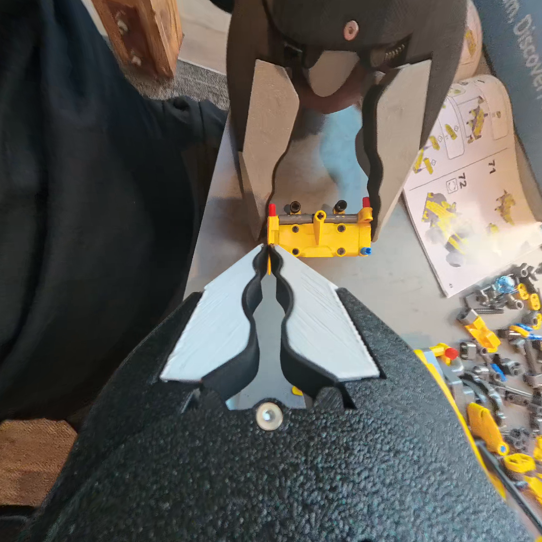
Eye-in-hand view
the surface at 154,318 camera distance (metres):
0.211
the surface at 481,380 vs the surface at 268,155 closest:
surface at 268,155
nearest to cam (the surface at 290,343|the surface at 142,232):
surface at 290,343
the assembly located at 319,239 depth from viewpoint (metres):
0.157
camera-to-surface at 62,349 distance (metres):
0.146
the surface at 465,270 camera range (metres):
0.206
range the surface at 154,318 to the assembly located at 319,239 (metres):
0.165
